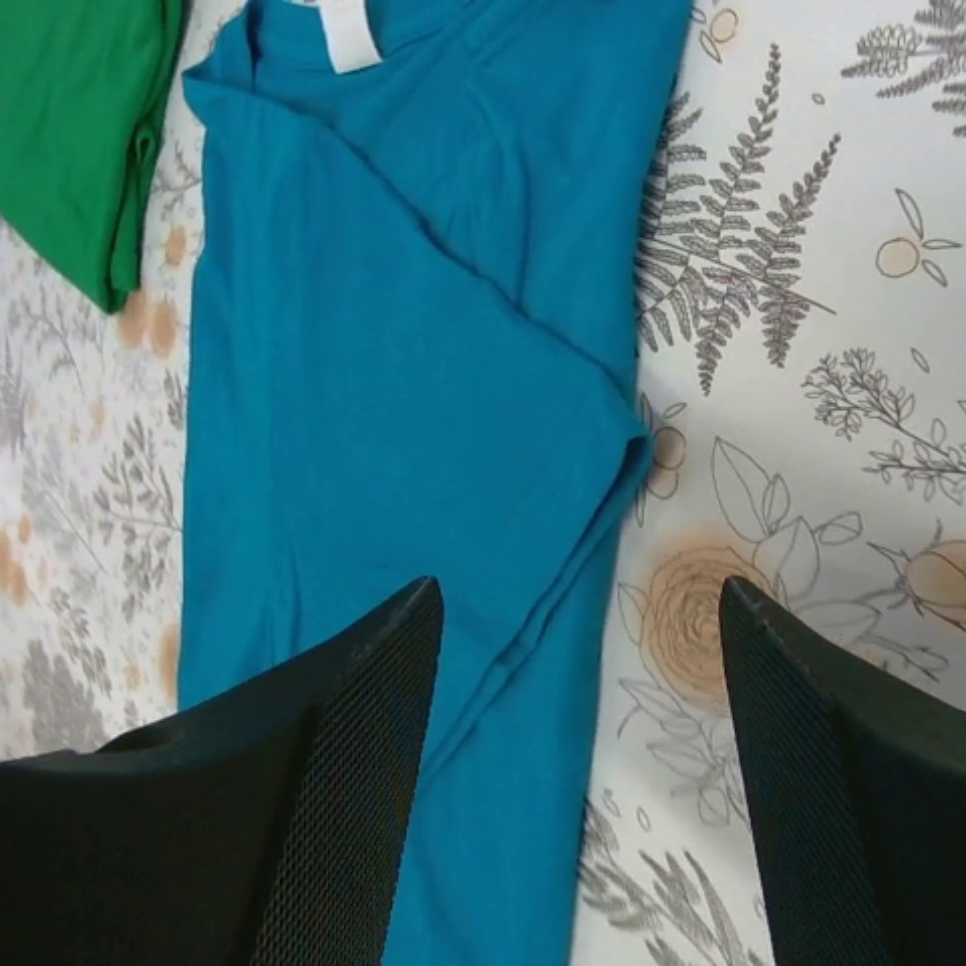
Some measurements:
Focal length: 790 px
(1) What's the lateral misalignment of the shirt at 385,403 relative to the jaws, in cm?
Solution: Looks like 6.3 centimetres to the left.
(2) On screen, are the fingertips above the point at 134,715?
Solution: Yes.
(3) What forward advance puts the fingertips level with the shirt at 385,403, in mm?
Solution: The shirt at 385,403 is 102 millimetres ahead.
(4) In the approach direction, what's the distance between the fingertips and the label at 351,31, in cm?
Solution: Approx. 20.6 centimetres.
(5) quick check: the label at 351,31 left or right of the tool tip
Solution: That's left.
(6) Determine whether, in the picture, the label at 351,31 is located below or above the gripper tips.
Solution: In the picture, the label at 351,31 is above the gripper tips.
